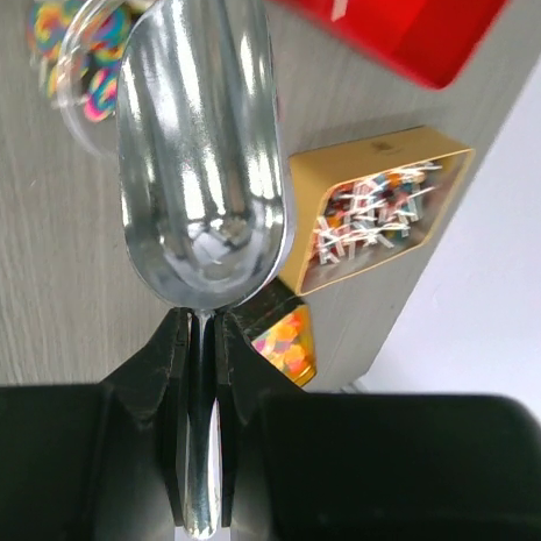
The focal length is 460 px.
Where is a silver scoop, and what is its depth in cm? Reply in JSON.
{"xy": [208, 229], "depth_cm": 12.4}
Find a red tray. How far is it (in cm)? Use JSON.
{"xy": [424, 28], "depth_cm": 33.0}
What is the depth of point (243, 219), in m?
0.125
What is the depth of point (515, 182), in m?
0.540
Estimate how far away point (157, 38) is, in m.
0.116
